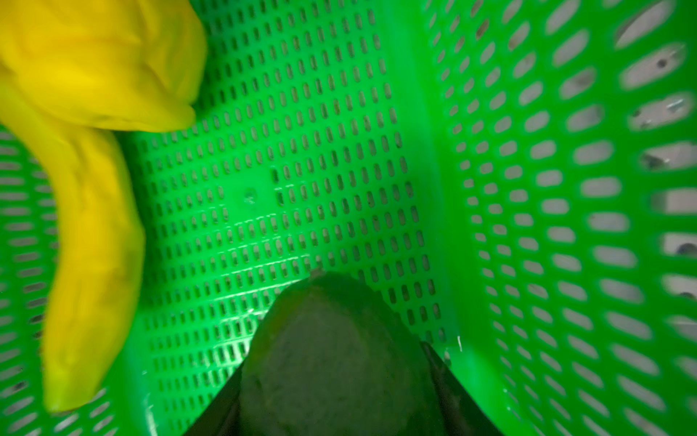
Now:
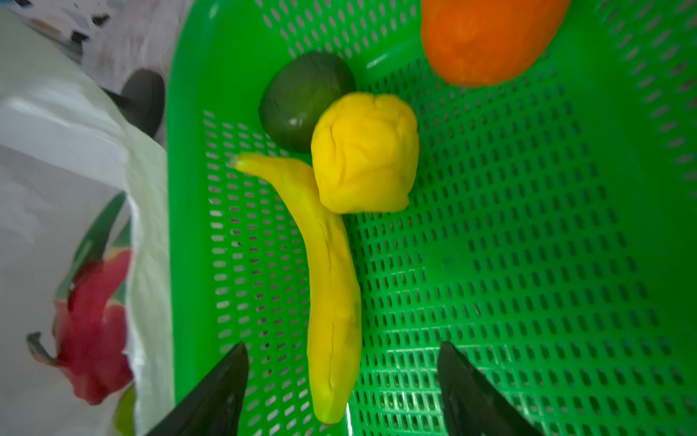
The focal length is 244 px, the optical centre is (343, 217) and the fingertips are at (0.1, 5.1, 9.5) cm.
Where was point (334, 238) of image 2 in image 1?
[92, 166]
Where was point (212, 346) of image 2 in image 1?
out of view
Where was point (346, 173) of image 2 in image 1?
[28, 41]
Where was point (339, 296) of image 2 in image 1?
[96, 244]
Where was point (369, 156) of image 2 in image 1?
[61, 15]
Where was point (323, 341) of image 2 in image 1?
[62, 306]
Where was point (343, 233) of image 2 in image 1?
[115, 161]
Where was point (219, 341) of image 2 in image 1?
out of view
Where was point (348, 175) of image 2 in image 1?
[32, 44]
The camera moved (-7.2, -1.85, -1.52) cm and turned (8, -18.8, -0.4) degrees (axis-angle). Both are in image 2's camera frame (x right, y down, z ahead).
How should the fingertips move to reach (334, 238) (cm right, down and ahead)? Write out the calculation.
Match in image 1: (92, 166)
Lens distortion: small
Without the rotation = (92, 166) rotated by (-8, 18.8, 0.4) degrees = (221, 207)
Disparity in x = 221 − 334 = -113 px
Pixels from centre = 221 − 343 = -122 px
Depth = (focal length × move right − pixels from centre × move ahead) ÷ disparity = (244 × (-7.2) − (-122) × (-1.52)) ÷ (-113) = (-1756.8 − 185.44) ÷ (-113) = -1942.24 ÷ (-113) = 17.2 cm
Right of the camera = (x − centre x) × depth ÷ focal length = (334 − 343) × 17.2 ÷ 244 = -0.6 cm
Down from the camera = (y − centre y) × depth ÷ focal length = (238 − 217) × 17.2 ÷ 244 = 1.5 cm
Offset = (right, down, depth) − fingertips = (-0.6, 1.5, 17.2) − (0.1, 5.1, 9.5) = (-0.7, -3.6, 7.7) cm
If I closed now, would that point be between the fingertips? no
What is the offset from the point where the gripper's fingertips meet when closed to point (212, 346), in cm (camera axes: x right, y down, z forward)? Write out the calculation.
Match in image 1: out of view, so can't triangulate
Depth by eye ≈ 12.9 cm
Right of the camera ≈ -6.9 cm
Down from the camera ≈ 6.4 cm
Offset = (right, down, depth) − fingertips = (-6.9, 6.4, 12.9) − (0.1, 5.1, 9.5) = (-7.0, 1.3, 3.4) cm
If I closed now, would that point be between the fingertips? no
